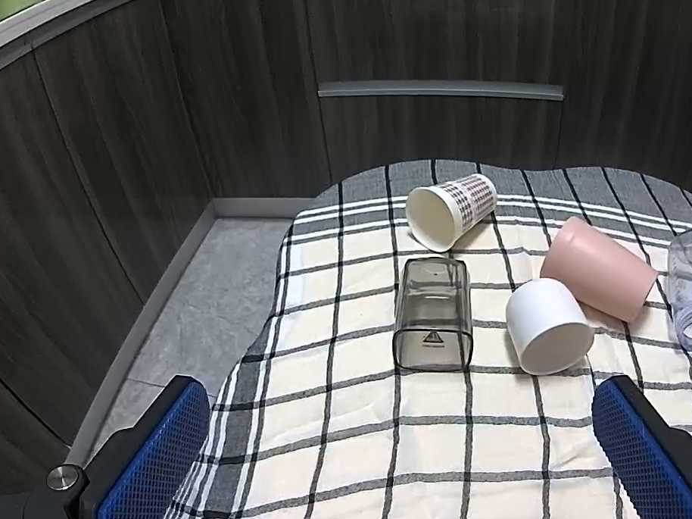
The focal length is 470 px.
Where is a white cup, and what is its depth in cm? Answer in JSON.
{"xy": [548, 326], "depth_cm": 35.5}
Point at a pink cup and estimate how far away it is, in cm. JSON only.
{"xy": [600, 270], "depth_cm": 41.2}
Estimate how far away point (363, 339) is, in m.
0.434
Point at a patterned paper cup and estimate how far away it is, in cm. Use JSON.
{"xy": [450, 211], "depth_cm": 48.5}
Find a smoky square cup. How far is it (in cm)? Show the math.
Pixel: (433, 314)
Edge pixels: (394, 313), (471, 313)
Apparent size = 471 − 394 = 77 px
Real size ≈ 7.4 cm
Depth = focal length × real size ÷ apparent size = 470 × 7.4 ÷ 77 = 45.2 cm
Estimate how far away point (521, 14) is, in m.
0.911
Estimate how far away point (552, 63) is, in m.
0.976
